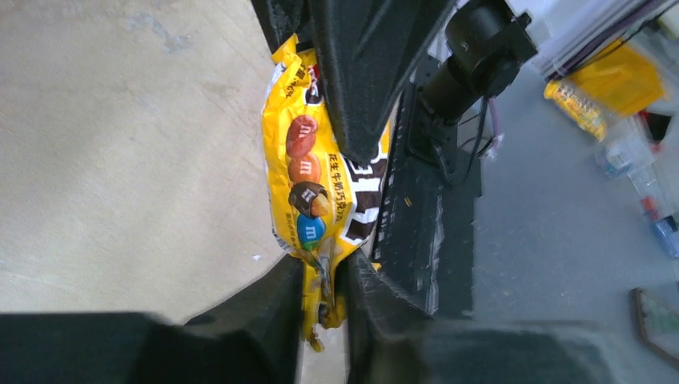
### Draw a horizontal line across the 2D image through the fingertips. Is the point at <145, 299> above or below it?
Below

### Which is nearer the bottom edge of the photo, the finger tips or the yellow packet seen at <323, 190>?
The finger tips

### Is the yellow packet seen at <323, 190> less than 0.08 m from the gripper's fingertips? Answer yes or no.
Yes

